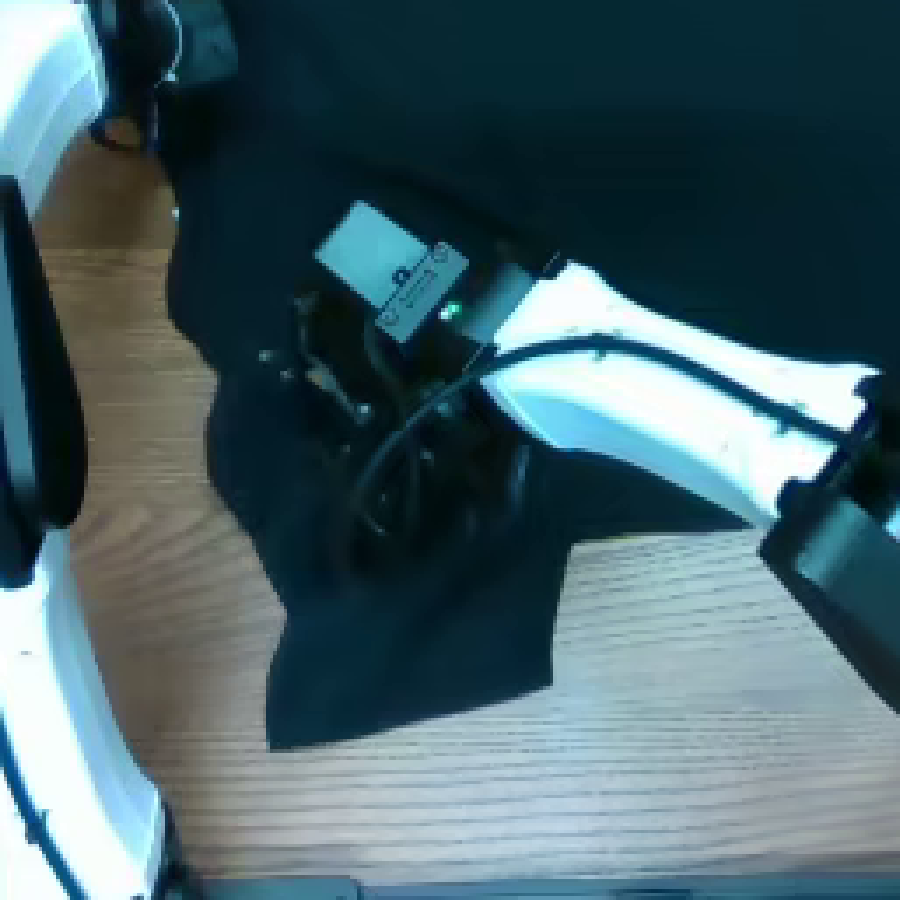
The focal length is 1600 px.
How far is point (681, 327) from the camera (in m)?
0.595
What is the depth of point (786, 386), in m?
0.544
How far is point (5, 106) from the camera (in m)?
0.602
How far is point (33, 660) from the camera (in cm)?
58.6
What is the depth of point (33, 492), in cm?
53.4
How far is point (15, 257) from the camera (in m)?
0.526
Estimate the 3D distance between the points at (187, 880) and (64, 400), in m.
0.258
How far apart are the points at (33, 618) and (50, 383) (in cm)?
9.0
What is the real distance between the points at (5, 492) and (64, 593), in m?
0.098
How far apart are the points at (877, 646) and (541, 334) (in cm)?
19.4
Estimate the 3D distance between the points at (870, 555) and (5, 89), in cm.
36.7
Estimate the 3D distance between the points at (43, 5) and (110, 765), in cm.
31.9
